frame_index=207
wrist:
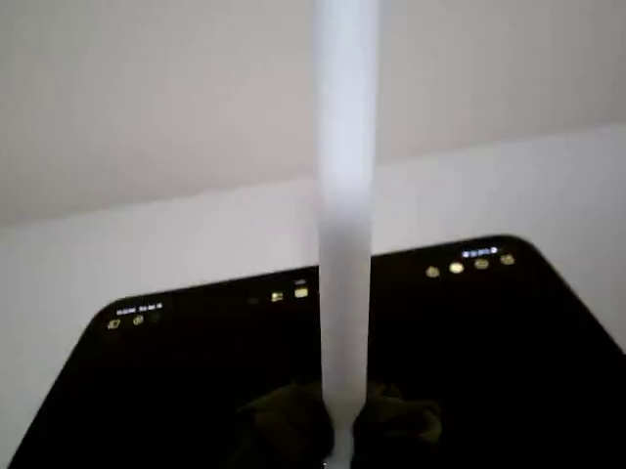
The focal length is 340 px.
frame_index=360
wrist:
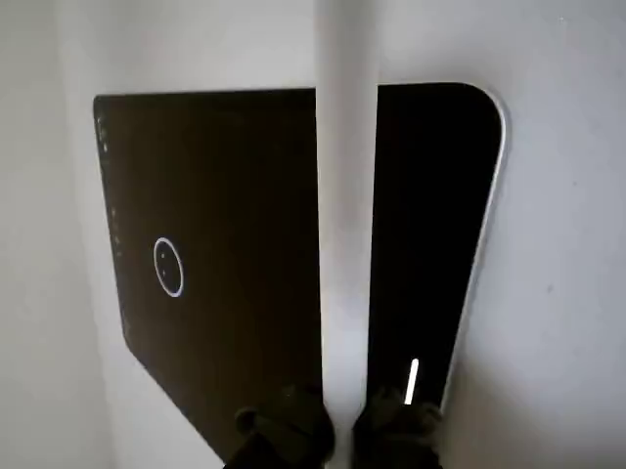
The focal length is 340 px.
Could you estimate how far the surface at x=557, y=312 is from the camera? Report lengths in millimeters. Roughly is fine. 72
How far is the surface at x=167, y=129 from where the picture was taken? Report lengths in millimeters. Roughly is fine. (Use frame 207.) 313
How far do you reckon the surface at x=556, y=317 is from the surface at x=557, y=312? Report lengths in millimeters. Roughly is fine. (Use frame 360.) 1
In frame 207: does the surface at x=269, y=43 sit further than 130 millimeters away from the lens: yep
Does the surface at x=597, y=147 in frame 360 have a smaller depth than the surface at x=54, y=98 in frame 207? yep
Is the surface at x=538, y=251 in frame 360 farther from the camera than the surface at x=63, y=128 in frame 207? nope
